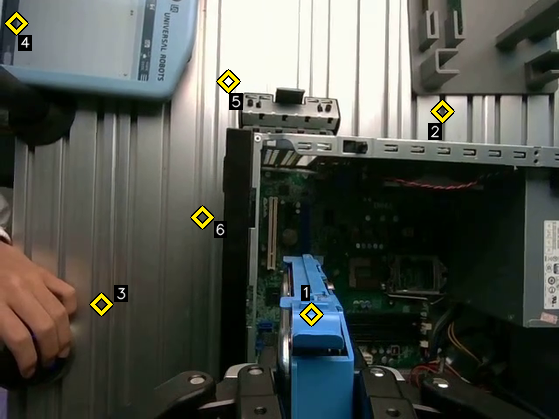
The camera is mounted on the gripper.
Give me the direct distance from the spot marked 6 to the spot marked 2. Around 35 centimetres.
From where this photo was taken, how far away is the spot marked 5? I'd estimate 44 centimetres.
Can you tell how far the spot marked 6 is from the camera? It's roughly 43 centimetres from the lens.
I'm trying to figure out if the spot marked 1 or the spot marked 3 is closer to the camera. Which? Closer: the spot marked 1
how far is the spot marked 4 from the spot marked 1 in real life Estimated: 48 centimetres.
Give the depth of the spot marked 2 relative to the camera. That's 46 centimetres.
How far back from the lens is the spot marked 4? 39 centimetres.
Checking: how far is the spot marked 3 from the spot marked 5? They're about 32 centimetres apart.
